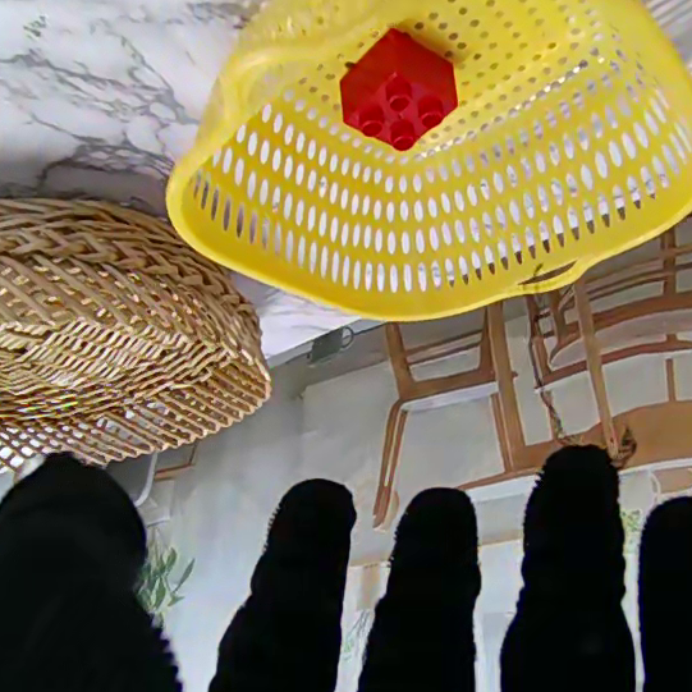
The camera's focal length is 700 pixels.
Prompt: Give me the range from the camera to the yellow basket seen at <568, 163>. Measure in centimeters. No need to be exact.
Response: Close to 29 cm.

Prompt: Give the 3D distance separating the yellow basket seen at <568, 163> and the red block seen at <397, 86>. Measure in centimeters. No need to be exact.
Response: About 8 cm.

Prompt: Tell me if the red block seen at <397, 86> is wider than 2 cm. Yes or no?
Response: Yes.

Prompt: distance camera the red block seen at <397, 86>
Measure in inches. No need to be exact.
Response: I'd estimate 10 in.

